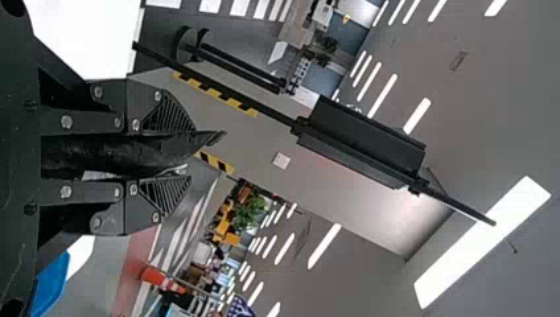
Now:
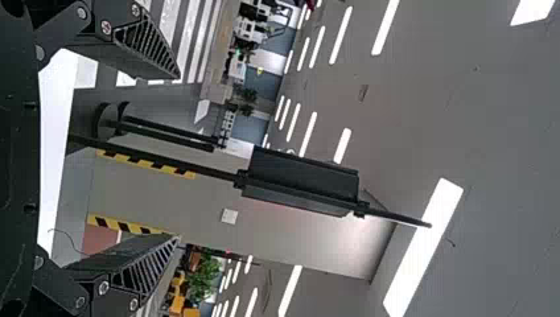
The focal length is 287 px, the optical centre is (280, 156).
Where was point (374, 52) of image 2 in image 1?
[488, 12]
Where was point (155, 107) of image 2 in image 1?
[232, 40]
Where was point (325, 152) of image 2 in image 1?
[396, 119]
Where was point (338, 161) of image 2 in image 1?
[408, 132]
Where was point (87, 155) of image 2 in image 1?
[165, 74]
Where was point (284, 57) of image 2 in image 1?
[377, 7]
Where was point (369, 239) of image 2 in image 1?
[418, 219]
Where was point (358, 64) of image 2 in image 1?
[463, 25]
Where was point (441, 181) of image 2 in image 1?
[525, 180]
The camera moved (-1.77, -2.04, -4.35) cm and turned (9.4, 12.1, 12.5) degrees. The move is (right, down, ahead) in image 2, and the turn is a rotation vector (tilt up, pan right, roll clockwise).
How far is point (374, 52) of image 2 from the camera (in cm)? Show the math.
In image 1: (488, 12)
Lens distortion: small
With the camera's turn undone = (488, 12) rotated by (-9.4, -12.1, -12.5) degrees = (373, 50)
Disparity in y = 50 - 52 = -2 px, too small to triangulate
Estimated depth: about 413.1 cm
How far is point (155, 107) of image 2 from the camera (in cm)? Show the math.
In image 1: (232, 40)
Lens distortion: small
With the camera's turn undone = (232, 40) rotated by (-9.4, -12.1, -12.5) degrees = (151, 106)
Disparity in x = 151 - 155 = -4 px, too small to triangulate
Estimated depth: about 329.7 cm
